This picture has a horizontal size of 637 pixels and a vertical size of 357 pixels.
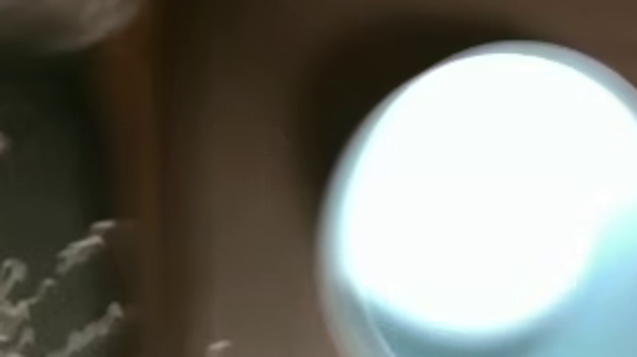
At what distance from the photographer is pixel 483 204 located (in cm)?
26.8

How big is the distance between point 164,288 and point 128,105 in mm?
61

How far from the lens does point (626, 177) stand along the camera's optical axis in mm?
268

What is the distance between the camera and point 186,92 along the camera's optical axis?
0.819 feet

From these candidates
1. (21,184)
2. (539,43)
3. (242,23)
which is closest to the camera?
(21,184)

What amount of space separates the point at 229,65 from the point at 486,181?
102 millimetres

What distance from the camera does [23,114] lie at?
0.238 metres

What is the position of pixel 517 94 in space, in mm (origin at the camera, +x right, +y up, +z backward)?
(74, 31, -266)

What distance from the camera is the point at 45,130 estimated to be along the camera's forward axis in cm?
23.9

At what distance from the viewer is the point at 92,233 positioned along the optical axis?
9.42 inches

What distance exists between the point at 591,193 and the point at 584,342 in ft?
0.188

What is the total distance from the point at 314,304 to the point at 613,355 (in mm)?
111

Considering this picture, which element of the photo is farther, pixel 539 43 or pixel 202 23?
pixel 539 43

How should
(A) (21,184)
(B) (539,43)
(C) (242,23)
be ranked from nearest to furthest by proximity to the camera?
(A) (21,184), (C) (242,23), (B) (539,43)

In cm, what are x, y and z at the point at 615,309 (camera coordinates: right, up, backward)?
(11.1, -4.9, -26.2)

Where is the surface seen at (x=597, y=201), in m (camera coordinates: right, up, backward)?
(0.108, -0.009, -0.273)

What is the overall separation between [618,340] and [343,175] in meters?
0.118

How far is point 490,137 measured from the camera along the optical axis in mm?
270

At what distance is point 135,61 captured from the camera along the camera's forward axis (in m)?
0.247

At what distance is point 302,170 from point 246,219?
26 mm

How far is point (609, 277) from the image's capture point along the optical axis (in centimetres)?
26.7

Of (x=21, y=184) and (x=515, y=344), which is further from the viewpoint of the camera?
(x=515, y=344)
